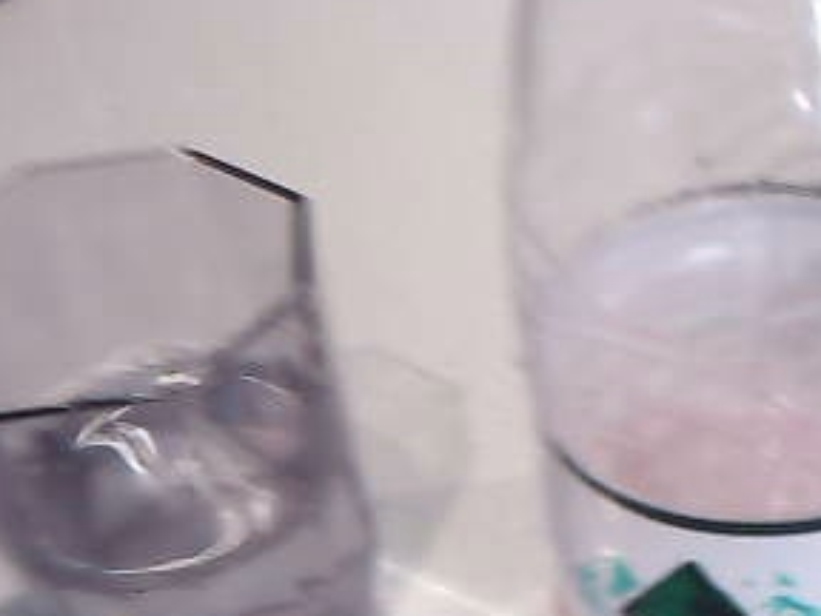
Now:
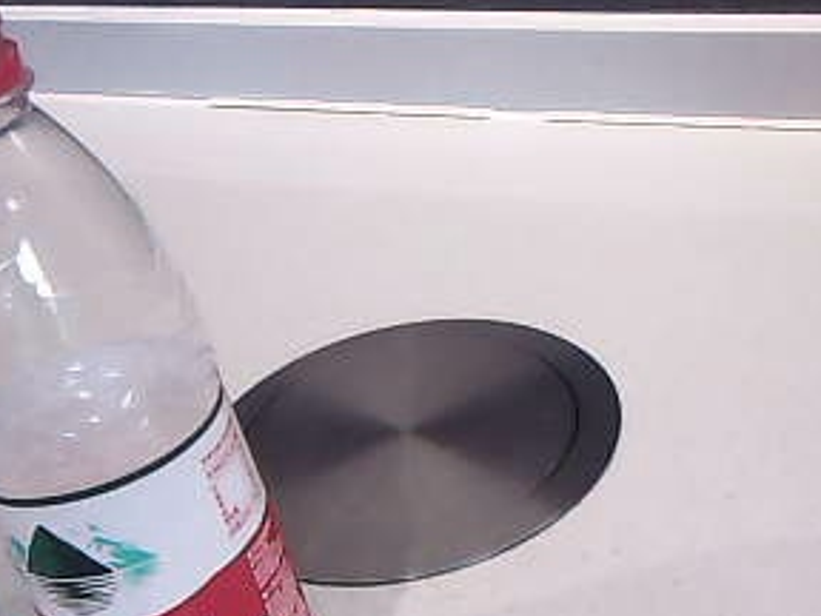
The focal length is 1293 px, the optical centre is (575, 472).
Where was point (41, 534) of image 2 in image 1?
[686, 575]
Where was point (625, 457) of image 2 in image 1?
out of view
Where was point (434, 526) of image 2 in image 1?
out of view
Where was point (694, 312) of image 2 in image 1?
out of view
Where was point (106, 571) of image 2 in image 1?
out of view
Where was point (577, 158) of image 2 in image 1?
out of view
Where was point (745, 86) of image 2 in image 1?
out of view
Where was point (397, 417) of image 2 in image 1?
out of view
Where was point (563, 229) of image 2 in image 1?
out of view
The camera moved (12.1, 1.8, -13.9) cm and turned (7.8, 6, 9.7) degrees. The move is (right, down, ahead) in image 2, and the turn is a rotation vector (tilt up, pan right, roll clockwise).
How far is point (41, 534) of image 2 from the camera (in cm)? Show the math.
In image 1: (686, 575)
Lens distortion: small
Without the rotation = (686, 575) rotated by (-7.8, -6, -9.7) degrees = (583, 745)
Parallax in x = 583 - 41 = 542 px
Pixels from centre = 583 - 575 = 8 px
Depth = (focal length · move right - pixels from centre · move ahead) / parallax = (1293 · 12.1 - 8 · (-13.9)) / 542 = (15645.3 - (-111.2)) / 542 = 15756.5 / 542 = 29.1 cm
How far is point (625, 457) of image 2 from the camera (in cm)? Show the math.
In image 1: out of view, so can't triangulate
Depth by eye ≈ 48.3 cm
